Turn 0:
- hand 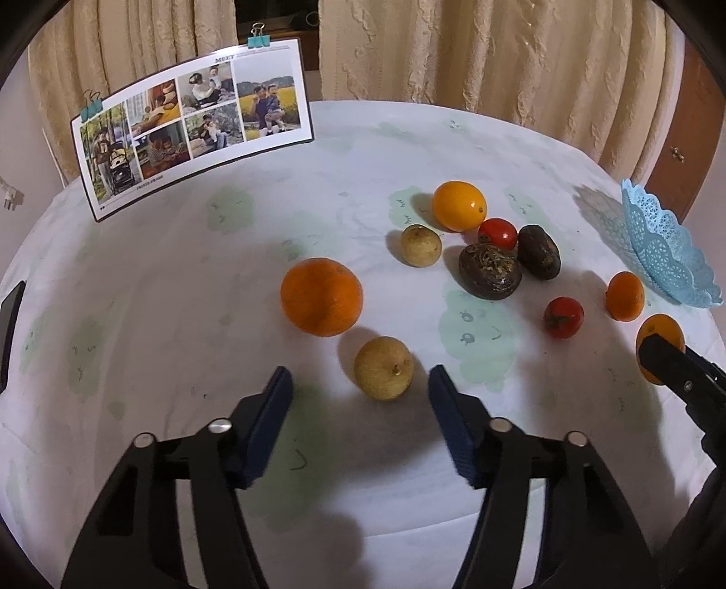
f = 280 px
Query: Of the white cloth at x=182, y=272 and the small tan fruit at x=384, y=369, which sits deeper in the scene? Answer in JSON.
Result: {"value": "white cloth"}
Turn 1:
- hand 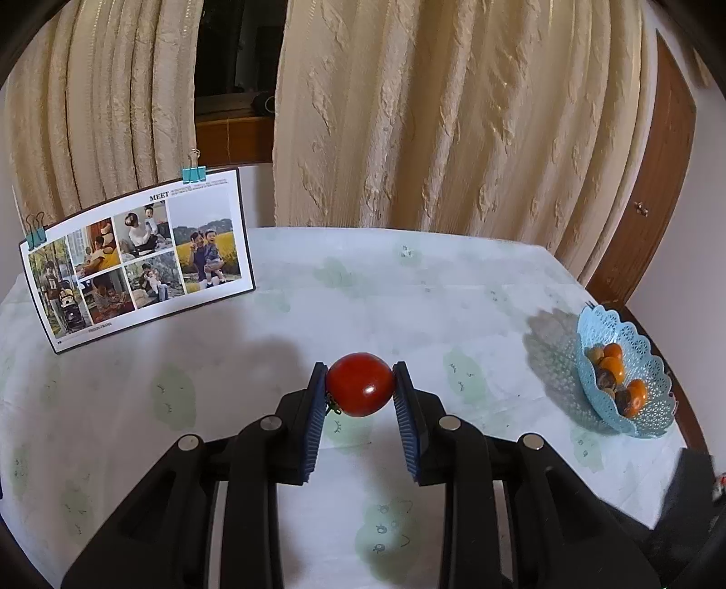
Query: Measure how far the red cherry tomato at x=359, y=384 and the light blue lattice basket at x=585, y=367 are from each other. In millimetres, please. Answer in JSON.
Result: {"value_mm": 271}
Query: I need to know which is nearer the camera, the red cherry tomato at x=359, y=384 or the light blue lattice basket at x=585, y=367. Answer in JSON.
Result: {"value": "red cherry tomato"}
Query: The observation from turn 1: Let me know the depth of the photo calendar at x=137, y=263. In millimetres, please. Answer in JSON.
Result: {"value_mm": 226}
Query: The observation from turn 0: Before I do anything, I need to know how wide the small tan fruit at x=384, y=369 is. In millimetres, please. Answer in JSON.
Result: {"value_mm": 26}
